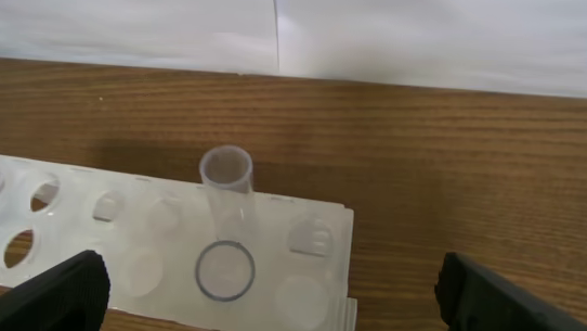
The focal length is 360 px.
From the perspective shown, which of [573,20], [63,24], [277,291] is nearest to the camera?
[277,291]

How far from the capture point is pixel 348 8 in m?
0.229

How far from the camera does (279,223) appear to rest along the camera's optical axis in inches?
5.74

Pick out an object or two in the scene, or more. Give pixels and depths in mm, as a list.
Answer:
- test tube [226,200]: 142 mm

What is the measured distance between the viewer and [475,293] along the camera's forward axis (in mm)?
83

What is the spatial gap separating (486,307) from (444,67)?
0.220 meters

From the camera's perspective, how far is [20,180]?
15.4cm

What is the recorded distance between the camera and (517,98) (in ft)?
0.933

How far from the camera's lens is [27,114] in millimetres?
285

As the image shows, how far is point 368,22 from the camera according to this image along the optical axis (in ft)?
0.774

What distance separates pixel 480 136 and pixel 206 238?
22.0cm

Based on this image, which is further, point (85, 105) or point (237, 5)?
point (85, 105)

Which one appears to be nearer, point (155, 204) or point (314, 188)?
point (155, 204)

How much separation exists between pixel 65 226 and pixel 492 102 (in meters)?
0.296

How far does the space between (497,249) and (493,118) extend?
0.331 ft

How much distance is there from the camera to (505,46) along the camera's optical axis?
0.241 meters

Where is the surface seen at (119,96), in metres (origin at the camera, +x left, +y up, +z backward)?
(0.147, 0.059, -0.291)

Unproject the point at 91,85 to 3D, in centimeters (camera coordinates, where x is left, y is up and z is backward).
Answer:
(17.6, 7.0, -29.7)
